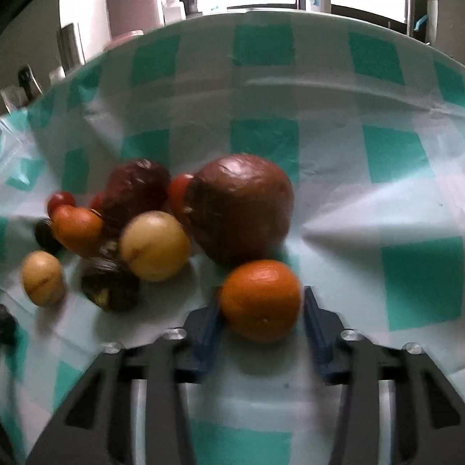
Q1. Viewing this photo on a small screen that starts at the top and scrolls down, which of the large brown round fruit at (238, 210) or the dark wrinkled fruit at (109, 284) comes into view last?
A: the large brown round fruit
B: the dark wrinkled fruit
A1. B

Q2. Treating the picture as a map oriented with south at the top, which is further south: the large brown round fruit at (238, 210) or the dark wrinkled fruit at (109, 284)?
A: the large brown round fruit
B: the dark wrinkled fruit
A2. A

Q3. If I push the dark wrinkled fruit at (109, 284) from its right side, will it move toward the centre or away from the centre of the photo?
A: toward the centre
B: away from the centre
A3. B

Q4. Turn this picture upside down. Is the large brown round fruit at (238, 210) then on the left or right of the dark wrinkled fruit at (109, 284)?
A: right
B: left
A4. B

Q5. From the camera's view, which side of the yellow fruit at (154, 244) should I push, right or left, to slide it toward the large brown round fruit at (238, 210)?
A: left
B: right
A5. A

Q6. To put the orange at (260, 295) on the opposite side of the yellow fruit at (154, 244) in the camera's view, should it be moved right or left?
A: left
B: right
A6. A

